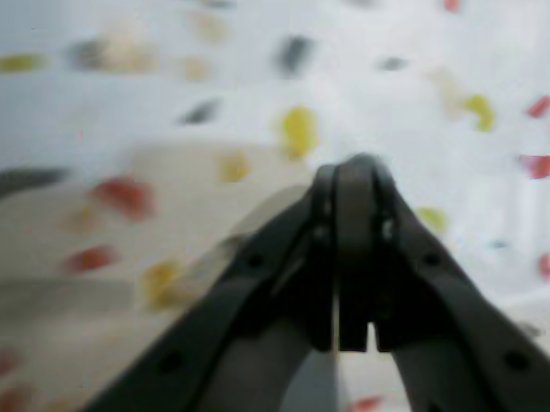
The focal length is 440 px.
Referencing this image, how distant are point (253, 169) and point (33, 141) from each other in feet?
0.181

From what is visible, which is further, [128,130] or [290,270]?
[128,130]

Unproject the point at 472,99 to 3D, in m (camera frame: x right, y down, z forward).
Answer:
(0.060, -0.033, 0.126)

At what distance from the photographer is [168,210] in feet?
0.413

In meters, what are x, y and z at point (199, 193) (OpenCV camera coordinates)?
(-0.020, -0.003, 0.126)

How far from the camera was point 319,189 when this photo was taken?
10.4cm

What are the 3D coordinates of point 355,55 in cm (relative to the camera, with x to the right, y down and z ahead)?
(2.3, -4.3, 12.4)

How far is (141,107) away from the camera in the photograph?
4.85 inches

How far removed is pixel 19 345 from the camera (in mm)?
125

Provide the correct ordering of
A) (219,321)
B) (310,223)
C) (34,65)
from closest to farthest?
(219,321) → (310,223) → (34,65)

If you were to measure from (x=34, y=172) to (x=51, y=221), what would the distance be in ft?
0.043

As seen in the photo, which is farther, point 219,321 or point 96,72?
point 96,72

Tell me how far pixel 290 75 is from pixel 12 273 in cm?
9.0

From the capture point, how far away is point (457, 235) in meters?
0.129

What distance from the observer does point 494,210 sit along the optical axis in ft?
0.423

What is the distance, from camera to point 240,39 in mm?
123

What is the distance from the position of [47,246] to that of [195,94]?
0.055 metres

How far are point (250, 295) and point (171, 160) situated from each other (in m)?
0.058

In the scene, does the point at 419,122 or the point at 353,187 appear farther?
the point at 419,122

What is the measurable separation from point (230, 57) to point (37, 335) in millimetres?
90

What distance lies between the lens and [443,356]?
0.071m

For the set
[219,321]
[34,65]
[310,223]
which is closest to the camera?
[219,321]

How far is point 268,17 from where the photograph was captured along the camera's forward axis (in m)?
0.122
